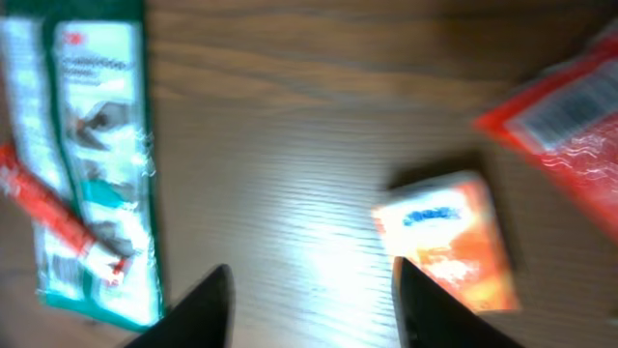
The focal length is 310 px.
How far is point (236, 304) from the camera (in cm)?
25.1
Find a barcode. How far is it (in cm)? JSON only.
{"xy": [577, 106], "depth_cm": 13.2}
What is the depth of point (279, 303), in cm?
23.9
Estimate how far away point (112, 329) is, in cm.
30.9
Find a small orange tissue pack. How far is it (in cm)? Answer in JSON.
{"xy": [436, 222], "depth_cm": 16.6}
